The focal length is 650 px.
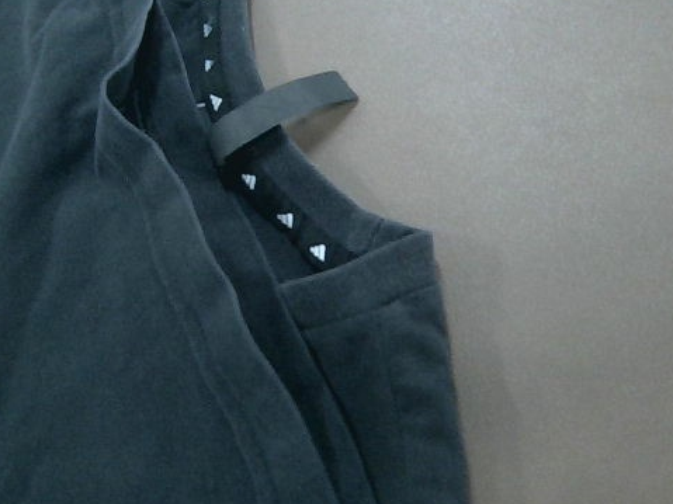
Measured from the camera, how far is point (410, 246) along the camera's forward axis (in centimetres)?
18.1

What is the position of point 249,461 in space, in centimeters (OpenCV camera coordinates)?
(-2.4, 5.7, 18.0)

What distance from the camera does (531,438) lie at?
0.166 m

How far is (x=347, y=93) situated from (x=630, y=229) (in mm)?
101

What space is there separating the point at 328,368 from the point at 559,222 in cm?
7.7

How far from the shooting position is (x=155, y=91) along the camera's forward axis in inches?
9.49

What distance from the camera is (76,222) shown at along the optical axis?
0.229m

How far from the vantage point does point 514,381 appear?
173 mm

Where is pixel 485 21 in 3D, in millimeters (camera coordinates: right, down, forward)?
(50, -78, 217)

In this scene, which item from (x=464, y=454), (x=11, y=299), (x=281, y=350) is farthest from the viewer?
(x=11, y=299)

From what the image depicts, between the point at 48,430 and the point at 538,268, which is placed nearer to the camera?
the point at 538,268

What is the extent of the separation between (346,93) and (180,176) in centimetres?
6.4

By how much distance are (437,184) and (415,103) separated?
32mm

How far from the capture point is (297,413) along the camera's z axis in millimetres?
178

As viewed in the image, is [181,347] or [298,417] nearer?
[298,417]

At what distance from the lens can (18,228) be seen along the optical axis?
0.232m

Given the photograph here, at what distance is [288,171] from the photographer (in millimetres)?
212

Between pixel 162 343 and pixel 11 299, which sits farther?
pixel 11 299

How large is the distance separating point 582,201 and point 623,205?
1.1 centimetres

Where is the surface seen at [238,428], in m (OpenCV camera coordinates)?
(-0.028, 0.050, 0.184)

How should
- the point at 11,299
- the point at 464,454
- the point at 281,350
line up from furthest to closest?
the point at 11,299
the point at 281,350
the point at 464,454

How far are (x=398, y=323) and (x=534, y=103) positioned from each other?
3.27 inches

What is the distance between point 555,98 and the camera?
0.652 ft
